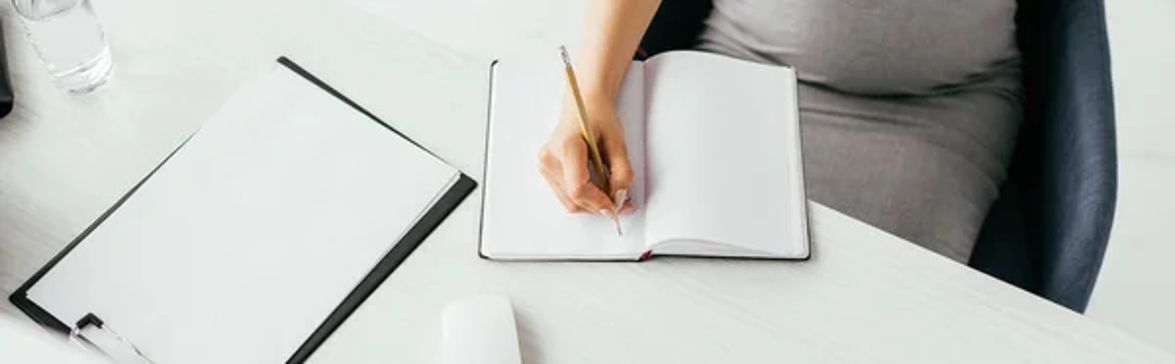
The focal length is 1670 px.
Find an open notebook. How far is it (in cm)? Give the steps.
Location: (672, 153)
Edge pixels: (488, 173), (798, 157)
Apparent size = √((798 - 488)² + (173 - 157)²) = 310 px
True size ≈ 28.5 cm
Depth = focal length × true size / apparent size = 1670 × 28.5 / 310 = 153.5 cm
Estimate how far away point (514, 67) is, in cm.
162.4
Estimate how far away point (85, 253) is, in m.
1.509
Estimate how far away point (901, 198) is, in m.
1.786
